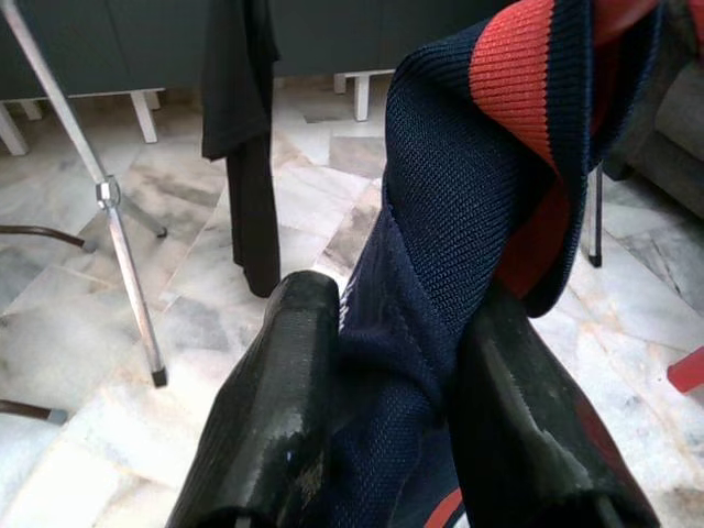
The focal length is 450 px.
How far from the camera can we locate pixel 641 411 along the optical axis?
0.867 metres

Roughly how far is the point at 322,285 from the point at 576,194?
44 millimetres

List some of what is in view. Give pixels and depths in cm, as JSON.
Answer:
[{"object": "navy cloth", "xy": [440, 243], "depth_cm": 6.9}]

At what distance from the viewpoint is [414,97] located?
0.248 ft

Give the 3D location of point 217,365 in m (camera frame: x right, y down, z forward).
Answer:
(-0.277, 0.204, 0.883)

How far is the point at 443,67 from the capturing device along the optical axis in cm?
7.1

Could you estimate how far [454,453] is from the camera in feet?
0.227

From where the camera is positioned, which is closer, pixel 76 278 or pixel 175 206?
pixel 76 278

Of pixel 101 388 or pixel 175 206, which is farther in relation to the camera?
pixel 175 206

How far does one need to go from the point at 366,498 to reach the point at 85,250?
122.9 centimetres

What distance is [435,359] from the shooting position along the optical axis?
0.224 feet

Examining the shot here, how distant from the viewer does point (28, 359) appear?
2.876ft

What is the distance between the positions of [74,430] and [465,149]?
0.941m

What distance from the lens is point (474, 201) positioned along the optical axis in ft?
0.225

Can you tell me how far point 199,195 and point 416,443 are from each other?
4.262 feet

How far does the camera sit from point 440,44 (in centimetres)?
7.2

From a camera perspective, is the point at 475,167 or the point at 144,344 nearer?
the point at 475,167

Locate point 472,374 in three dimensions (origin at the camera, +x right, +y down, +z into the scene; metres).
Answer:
(0.017, 0.016, 0.065)
